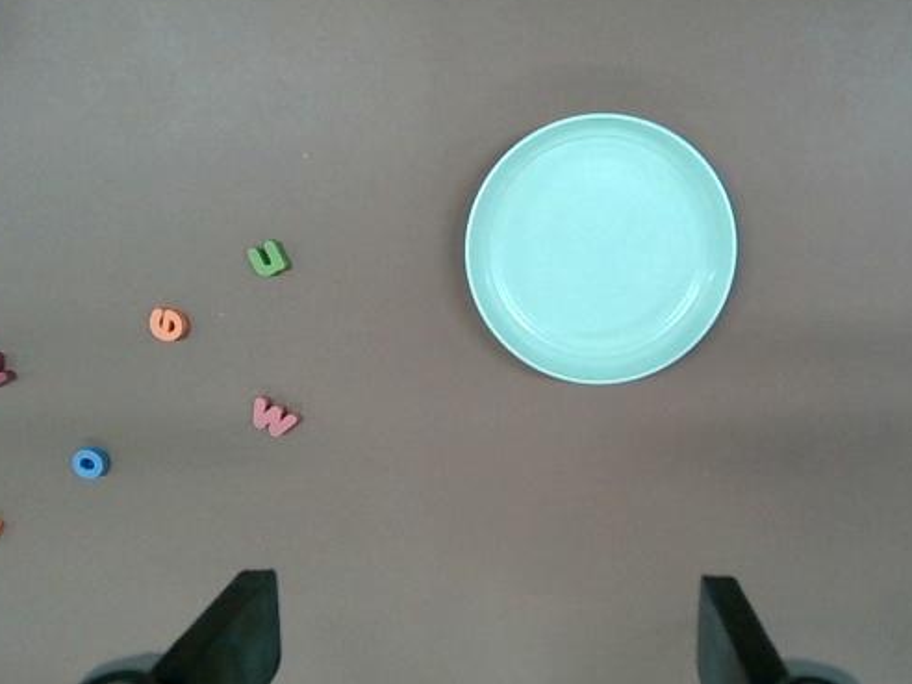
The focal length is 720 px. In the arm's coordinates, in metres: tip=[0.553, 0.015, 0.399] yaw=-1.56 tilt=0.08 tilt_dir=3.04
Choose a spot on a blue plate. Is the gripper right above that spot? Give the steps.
Blue plate: at (601, 225)
Going straight down, the gripper lands at: (526, 310)
Error right in the picture ≈ 0.057 m
Error up in the picture ≈ 0.064 m
Picture right, in the arm's axes = (cos(yaw), sin(yaw)) = (cos(-1.56), sin(-1.56)) = (0.011, -1.000)
Picture up, in the arm's axes = (-sin(yaw), cos(yaw)) = (1.000, 0.011)
Move = error right · picture right + error up · picture up = 0.057 · (0.011, -1.000) + 0.064 · (1.000, 0.011) = (0.065, -0.056) m
New position = tip + move = (0.553, 0.015) + (0.065, -0.056) = (0.618, -0.041) m
Length of the move = √(0.065² + (-0.056)²) = 0.086 m
Lined up (within 0.02 m)? 0.086 ≥ 0.02, so no
